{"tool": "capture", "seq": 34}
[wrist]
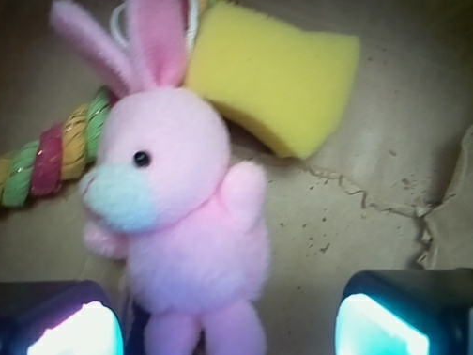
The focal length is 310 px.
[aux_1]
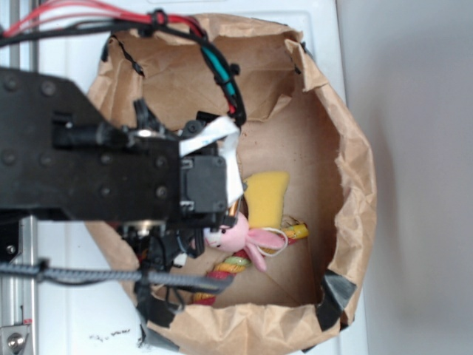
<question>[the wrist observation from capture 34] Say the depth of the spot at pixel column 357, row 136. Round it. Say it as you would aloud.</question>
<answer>Five inches.</answer>
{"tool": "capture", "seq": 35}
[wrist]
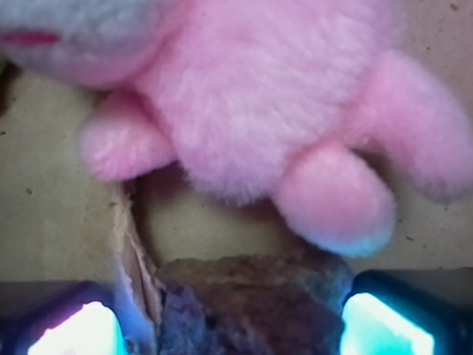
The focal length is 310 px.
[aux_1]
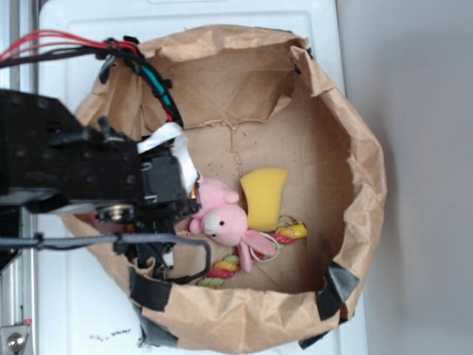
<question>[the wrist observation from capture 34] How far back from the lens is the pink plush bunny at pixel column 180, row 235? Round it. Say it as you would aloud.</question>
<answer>Three inches.</answer>
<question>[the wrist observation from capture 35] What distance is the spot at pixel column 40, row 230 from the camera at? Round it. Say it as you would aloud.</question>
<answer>Two inches.</answer>
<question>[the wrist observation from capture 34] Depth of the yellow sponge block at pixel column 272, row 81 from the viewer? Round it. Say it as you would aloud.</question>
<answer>Four inches.</answer>
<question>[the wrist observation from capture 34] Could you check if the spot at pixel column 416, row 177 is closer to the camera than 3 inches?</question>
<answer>No.</answer>
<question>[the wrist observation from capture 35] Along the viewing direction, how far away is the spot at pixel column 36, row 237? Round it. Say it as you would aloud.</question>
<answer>Two inches.</answer>
